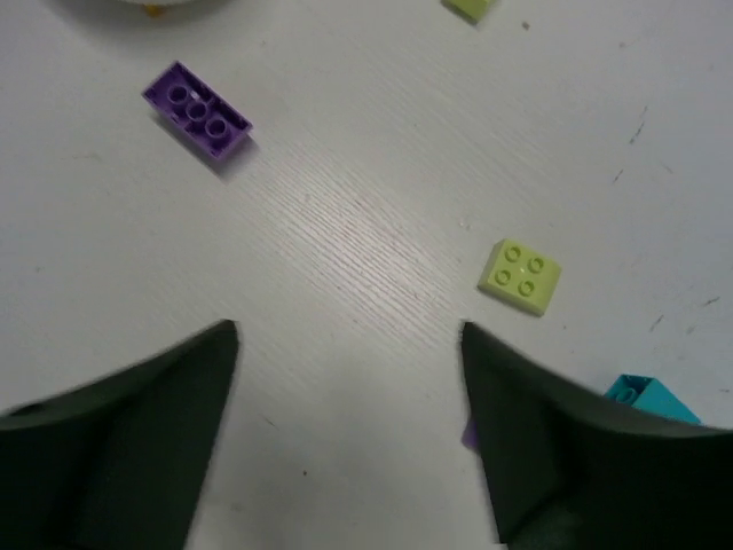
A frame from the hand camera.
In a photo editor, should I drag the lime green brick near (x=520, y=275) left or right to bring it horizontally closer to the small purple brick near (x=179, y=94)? left
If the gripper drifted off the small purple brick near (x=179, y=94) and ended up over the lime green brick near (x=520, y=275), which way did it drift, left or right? right
